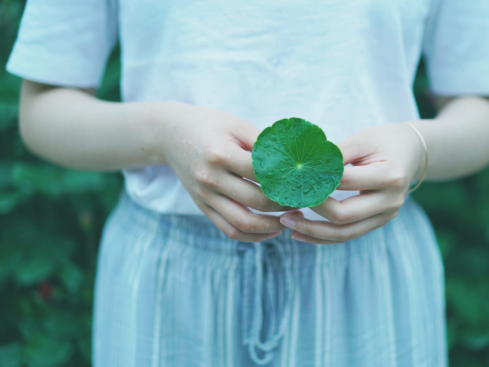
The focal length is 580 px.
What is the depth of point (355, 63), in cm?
56.1
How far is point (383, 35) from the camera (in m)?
0.565
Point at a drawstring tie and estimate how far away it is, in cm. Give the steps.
Pixel: (257, 302)
Edge pixels: (261, 364), (267, 240)
Apparent size = sqrt((267 - 261)^2 + (364 - 240)^2) = 124 px
Real size: about 12.6 cm
Distance = focal length * real size / apparent size = 580 * 12.6 / 124 = 58.9 cm
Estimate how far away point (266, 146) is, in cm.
47.5
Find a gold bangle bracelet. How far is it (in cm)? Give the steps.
Pixel: (425, 155)
Edge pixels: (416, 127), (418, 186)
Apparent size = sqrt((418 - 416)^2 + (186 - 127)^2) = 59 px
Real size: about 5.9 cm
Distance = focal length * real size / apparent size = 580 * 5.9 / 59 = 58.0 cm
